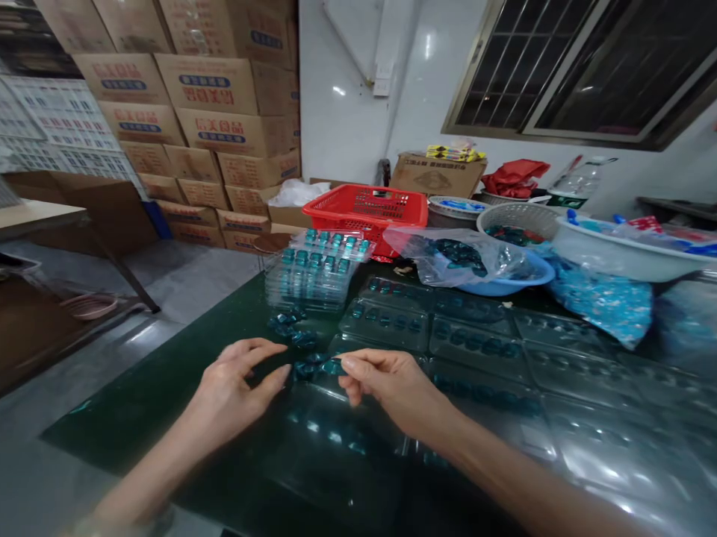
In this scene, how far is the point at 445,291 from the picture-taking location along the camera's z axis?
56.7 centimetres

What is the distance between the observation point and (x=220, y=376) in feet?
0.679

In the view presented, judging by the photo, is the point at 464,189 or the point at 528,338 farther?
the point at 464,189

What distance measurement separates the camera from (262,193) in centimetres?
142.4

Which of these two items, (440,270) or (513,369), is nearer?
(513,369)

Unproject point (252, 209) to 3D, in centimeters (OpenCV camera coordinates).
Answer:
(-72.9, -54.3, 156.4)

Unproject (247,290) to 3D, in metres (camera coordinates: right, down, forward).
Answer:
(-0.239, 0.062, 0.495)

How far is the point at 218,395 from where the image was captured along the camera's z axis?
19.6cm

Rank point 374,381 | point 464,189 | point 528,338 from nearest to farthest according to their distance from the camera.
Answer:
point 374,381
point 528,338
point 464,189

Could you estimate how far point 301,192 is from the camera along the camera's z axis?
1425mm

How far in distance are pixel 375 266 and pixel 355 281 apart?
0.334 feet

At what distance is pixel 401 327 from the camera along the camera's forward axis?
17.56 inches

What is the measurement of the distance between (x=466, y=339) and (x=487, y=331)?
5.9 cm

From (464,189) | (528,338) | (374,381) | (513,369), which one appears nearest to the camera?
(374,381)

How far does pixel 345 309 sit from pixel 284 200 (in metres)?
1.164

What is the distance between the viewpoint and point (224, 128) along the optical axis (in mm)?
1181

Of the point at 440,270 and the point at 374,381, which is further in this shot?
the point at 440,270

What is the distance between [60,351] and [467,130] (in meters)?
2.817

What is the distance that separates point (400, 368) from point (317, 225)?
0.542 metres

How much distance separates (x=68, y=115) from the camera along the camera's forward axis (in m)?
1.344

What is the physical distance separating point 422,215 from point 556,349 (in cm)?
46.8

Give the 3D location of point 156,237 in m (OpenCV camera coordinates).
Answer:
(-1.608, -0.333, 1.773)

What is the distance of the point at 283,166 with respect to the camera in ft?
4.645
